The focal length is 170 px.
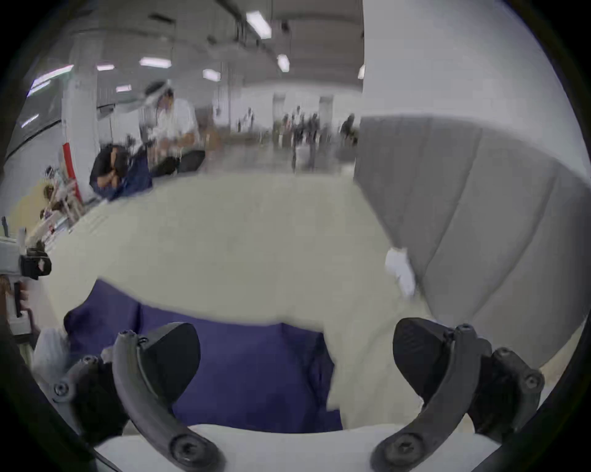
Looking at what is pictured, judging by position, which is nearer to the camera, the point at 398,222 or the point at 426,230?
the point at 426,230

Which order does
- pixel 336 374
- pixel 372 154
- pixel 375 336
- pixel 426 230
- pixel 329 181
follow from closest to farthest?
pixel 336 374, pixel 375 336, pixel 426 230, pixel 372 154, pixel 329 181

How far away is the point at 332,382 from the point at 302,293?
0.631 ft

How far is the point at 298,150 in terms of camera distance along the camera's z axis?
2.891m

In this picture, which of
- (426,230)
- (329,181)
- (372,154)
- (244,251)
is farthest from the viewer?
(329,181)

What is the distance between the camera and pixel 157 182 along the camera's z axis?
1034 mm

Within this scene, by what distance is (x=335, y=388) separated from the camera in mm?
205

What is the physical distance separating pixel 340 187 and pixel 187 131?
1.324 m

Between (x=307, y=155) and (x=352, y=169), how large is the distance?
902mm

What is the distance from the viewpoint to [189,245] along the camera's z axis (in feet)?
1.545

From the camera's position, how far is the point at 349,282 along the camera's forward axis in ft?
1.276

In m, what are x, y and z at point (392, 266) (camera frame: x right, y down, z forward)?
(0.249, 0.076, 0.400)

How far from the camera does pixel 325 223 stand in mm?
584

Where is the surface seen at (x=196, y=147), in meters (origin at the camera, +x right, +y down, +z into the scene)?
(-0.875, -0.789, 1.252)

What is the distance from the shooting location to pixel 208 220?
0.585 meters

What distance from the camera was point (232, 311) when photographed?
0.316 meters

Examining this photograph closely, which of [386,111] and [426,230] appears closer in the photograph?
[426,230]

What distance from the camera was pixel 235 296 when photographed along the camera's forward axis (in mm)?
346

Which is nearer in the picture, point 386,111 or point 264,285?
point 264,285

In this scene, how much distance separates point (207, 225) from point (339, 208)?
0.496 m

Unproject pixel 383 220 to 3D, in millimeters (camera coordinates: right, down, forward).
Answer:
(317, -57, 581)

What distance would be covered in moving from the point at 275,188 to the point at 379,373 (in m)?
0.809

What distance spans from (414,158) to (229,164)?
12.338 ft
